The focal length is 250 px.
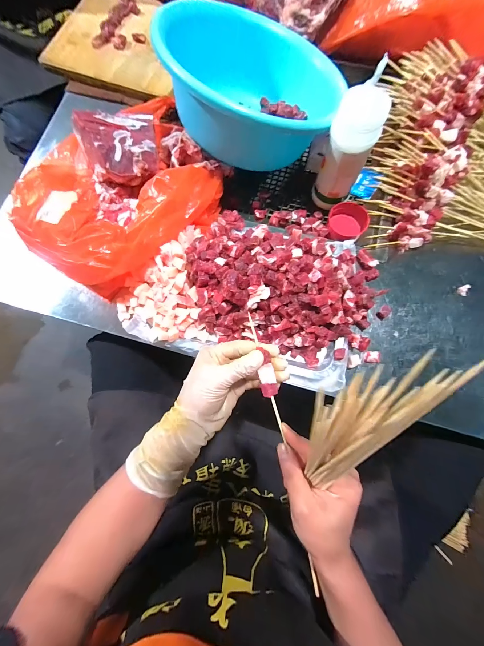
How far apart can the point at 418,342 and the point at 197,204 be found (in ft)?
1.296

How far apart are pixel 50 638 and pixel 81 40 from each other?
2.856ft

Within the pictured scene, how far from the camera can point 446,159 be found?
1.182 ft

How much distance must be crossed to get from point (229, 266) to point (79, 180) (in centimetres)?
33.9

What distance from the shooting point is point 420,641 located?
1055 mm

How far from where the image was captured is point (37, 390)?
104.4cm

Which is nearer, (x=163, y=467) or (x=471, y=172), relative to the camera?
(x=163, y=467)

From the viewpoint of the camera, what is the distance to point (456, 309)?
386 mm

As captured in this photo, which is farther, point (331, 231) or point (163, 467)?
point (331, 231)

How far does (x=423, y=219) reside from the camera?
38.0 centimetres

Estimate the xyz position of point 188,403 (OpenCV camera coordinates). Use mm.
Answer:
(-54, 81, 253)

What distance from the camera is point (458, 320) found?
380mm

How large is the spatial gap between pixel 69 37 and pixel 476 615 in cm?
225.4

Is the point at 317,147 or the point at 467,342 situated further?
the point at 317,147

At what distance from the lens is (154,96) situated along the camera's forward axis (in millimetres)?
475

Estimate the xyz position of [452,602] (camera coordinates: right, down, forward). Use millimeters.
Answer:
(911, 1208, 1084)

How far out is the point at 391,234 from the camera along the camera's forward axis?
402 mm

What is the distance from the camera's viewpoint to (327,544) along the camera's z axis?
224mm

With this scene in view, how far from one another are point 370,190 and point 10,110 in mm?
827

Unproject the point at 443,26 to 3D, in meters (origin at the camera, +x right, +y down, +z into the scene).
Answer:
(0.350, -0.515, 0.435)

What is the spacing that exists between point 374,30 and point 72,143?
0.561 m

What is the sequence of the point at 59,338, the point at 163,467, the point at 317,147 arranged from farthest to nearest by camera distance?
the point at 59,338, the point at 317,147, the point at 163,467

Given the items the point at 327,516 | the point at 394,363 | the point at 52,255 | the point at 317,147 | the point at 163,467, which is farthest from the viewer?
the point at 317,147
